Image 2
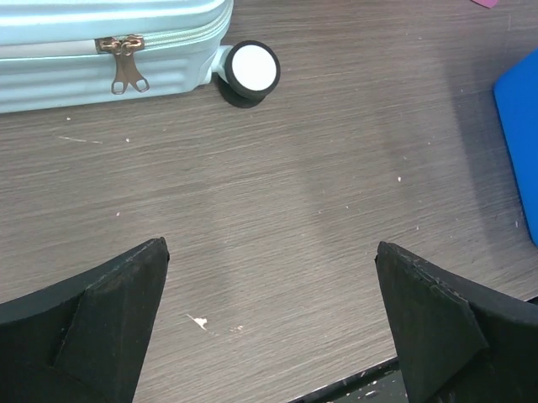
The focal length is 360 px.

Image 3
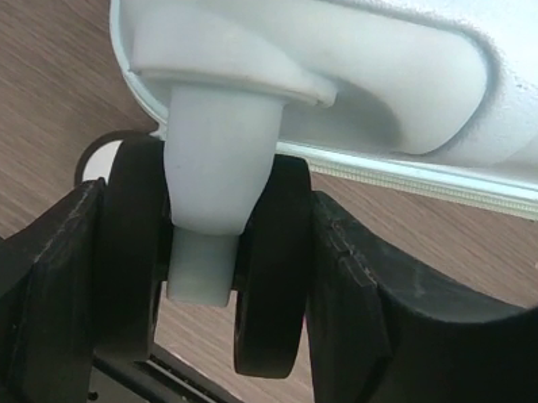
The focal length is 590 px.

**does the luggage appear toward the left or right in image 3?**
right

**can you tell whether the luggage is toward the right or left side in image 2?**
left

